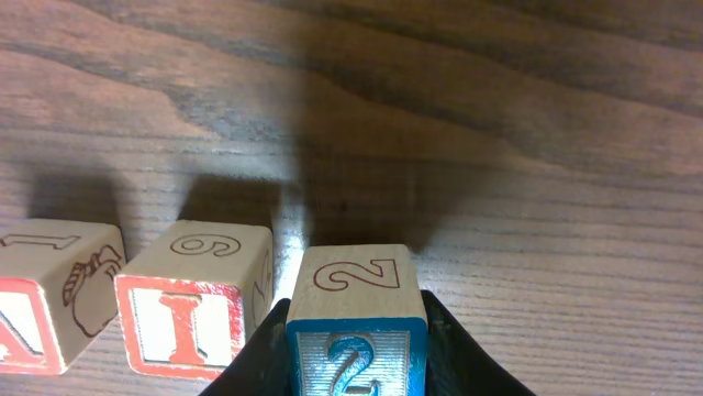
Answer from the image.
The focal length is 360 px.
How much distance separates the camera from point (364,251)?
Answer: 4.0 inches
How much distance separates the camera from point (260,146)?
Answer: 3.9 inches
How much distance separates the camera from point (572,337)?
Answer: 4.7 inches
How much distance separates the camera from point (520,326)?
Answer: 4.6 inches
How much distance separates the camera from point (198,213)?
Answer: 4.2 inches
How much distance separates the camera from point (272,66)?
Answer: 3.6 inches
